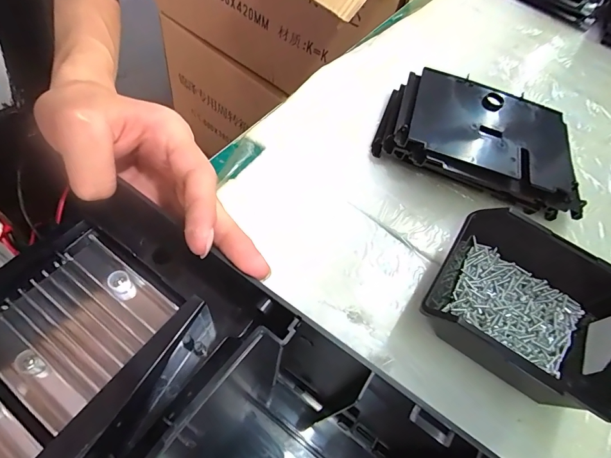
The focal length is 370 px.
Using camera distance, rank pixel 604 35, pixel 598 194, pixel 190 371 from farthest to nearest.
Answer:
1. pixel 604 35
2. pixel 598 194
3. pixel 190 371

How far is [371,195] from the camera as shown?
1.233 ft

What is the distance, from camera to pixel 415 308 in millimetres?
317

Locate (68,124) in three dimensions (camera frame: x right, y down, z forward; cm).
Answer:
(-11.0, -4.9, 17.2)

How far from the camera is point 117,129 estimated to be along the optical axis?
0.191 meters

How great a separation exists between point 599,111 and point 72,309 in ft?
2.066

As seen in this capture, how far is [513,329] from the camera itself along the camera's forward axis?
0.304 meters

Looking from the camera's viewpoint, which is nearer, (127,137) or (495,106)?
(127,137)

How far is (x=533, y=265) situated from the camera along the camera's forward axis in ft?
1.034

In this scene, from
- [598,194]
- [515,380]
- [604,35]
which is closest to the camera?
[515,380]

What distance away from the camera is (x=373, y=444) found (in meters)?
0.242

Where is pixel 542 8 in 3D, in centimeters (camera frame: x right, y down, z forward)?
(41.8, -39.0, 65.2)

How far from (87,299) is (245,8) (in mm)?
768

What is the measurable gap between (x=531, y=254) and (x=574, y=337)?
0.244 feet

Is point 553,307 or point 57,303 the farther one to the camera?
point 553,307

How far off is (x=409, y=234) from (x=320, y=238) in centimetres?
8.6

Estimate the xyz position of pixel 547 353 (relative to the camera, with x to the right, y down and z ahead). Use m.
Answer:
(0.194, 0.100, 0.298)

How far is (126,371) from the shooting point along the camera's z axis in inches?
6.18

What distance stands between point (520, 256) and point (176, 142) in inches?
11.37

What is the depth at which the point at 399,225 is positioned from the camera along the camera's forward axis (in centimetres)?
35.7

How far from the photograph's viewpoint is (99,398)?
15.1 centimetres

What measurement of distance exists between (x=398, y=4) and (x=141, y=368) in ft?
2.219

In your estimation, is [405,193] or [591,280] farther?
[405,193]
